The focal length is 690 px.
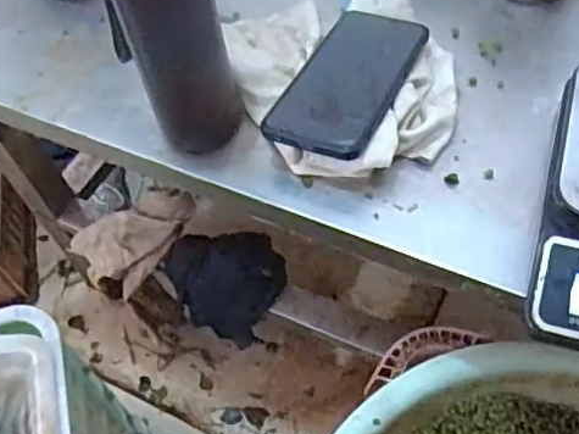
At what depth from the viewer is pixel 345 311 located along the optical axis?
27.53 inches

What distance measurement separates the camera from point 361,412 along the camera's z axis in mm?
522

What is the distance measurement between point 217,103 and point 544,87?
0.260 m

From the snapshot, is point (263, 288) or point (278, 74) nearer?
point (278, 74)

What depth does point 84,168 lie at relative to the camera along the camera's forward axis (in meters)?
0.842

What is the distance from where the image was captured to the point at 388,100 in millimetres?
510

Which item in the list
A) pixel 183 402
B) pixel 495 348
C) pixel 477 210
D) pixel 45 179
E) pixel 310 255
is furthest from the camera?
pixel 310 255

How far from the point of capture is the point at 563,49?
561mm

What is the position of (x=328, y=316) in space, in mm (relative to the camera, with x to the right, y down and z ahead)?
(40, 101, 698)

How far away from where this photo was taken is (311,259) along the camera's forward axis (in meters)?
0.988

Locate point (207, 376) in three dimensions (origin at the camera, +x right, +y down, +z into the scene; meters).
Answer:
(-0.106, 0.208, 0.915)

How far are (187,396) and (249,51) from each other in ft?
1.629

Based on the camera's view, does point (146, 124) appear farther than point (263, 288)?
No

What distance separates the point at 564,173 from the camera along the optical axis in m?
0.425

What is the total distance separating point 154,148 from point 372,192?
180 millimetres

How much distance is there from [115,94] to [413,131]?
0.257m

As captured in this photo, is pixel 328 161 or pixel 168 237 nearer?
pixel 328 161

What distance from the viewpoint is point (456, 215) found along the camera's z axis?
1.591 ft

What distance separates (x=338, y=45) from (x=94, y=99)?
0.685 feet

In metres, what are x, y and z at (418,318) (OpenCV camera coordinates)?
(0.175, 0.138, 0.919)

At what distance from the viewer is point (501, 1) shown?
60.6 cm

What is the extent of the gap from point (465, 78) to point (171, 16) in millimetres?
240

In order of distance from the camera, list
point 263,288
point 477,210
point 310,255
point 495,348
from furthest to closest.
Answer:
point 310,255 > point 263,288 > point 495,348 > point 477,210
